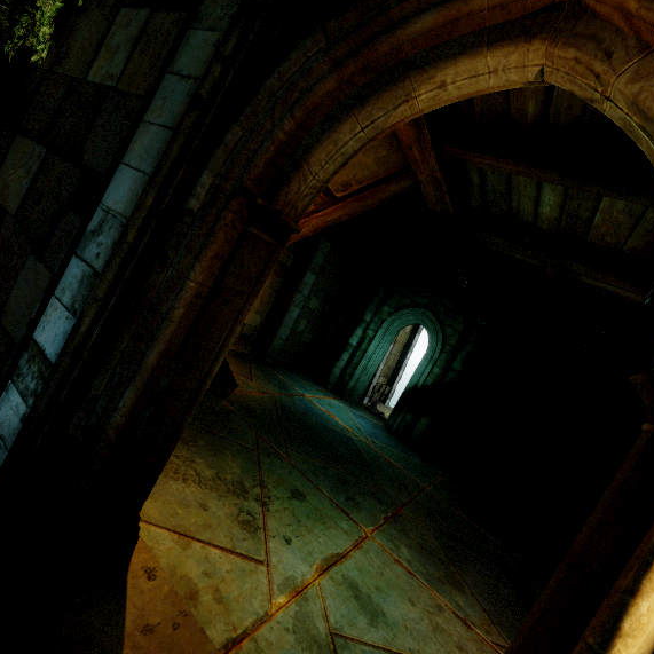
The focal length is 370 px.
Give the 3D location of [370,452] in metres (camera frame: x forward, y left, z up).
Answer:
(9.54, -1.12, -3.26)

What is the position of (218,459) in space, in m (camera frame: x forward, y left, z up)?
(5.44, 1.62, -1.98)

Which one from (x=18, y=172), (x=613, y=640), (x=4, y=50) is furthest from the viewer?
(x=4, y=50)

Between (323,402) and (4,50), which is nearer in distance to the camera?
(4,50)

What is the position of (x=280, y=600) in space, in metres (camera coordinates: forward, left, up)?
(3.67, 0.47, -2.73)

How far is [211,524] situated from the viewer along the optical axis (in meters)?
4.14

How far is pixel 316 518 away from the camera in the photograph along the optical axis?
17.7ft

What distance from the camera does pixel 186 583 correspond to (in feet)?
10.8

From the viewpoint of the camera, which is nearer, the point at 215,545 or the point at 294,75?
the point at 294,75

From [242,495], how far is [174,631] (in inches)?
109

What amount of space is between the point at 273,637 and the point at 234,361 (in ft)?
26.5

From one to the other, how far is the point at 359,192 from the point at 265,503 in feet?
14.1

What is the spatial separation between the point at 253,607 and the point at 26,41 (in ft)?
22.2

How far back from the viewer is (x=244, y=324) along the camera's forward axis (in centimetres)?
1172

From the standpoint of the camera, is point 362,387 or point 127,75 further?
point 362,387

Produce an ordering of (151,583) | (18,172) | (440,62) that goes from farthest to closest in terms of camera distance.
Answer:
(18,172) → (151,583) → (440,62)

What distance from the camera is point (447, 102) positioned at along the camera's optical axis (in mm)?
2207

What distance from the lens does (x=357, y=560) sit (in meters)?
4.97

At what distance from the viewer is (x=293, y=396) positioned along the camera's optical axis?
10649 millimetres

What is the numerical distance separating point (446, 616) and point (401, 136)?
588cm

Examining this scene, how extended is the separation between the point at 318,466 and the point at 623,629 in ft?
21.0

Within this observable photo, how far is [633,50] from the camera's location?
1.47m

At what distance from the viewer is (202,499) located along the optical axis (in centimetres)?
443
